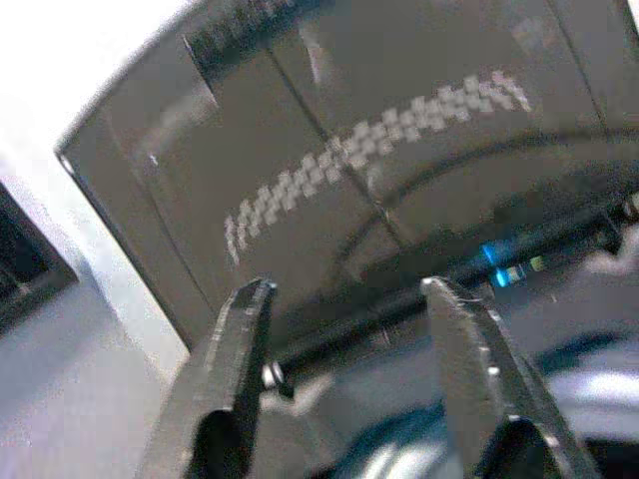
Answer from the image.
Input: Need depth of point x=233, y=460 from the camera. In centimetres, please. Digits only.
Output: 7.2
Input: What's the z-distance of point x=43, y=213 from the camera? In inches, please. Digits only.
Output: 24.0
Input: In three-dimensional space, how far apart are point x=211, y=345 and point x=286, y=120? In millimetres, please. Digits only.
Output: 300
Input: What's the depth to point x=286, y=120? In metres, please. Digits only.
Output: 0.353
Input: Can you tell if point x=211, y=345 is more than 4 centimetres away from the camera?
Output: yes
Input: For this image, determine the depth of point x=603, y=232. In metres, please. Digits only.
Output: 0.354
